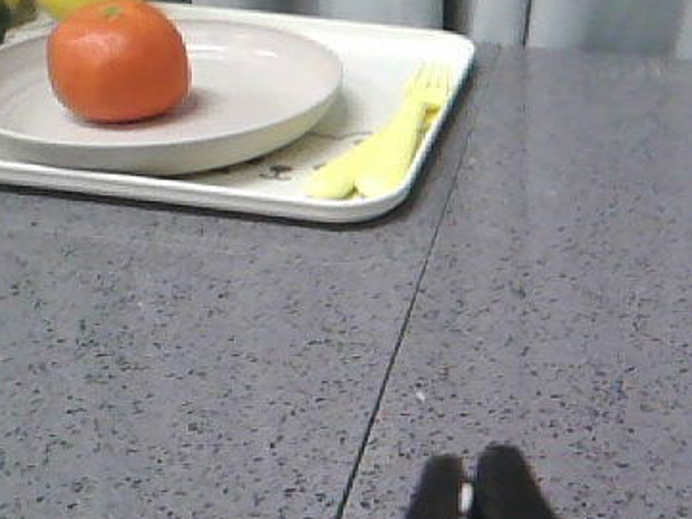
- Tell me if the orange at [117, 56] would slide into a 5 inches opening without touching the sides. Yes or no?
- Yes
